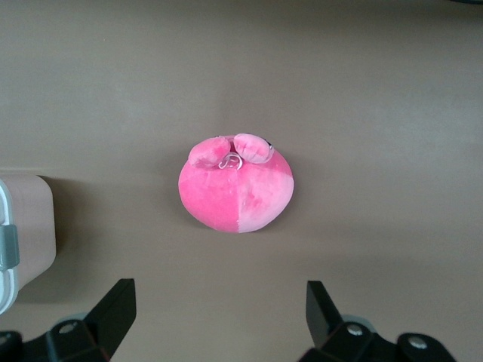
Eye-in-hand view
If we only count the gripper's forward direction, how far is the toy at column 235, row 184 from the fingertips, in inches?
10.1
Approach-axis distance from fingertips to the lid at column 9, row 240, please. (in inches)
10.2
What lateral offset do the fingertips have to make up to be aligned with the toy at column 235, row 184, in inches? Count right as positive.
0.1
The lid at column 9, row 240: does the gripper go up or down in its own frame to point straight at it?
down
